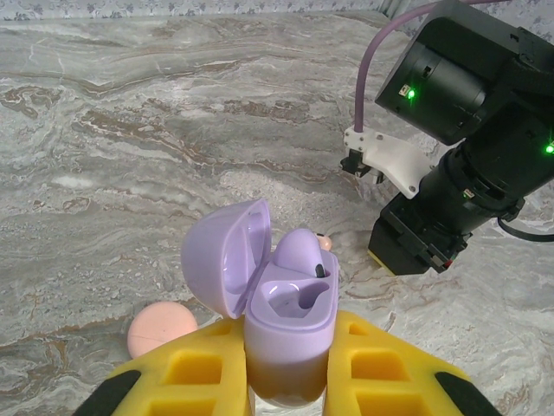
What is the distance between the camera and the open charging case at (290, 303)?
approximately 83 millimeters

Estimate the distance from the camera to the spot at (90, 310).
approximately 256 millimeters

Which of these two is further from the camera: the spot at (141, 257), the spot at (528, 145)?
the spot at (141, 257)

